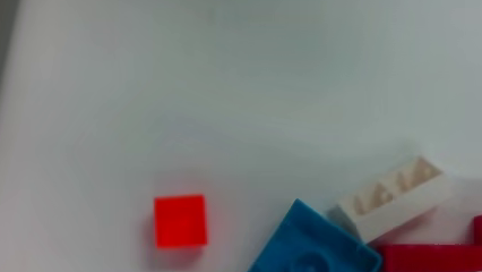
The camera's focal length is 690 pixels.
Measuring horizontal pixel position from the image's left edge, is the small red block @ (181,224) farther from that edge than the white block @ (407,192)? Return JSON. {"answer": "no"}
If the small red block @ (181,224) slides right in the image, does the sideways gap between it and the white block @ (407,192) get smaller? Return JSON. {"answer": "yes"}
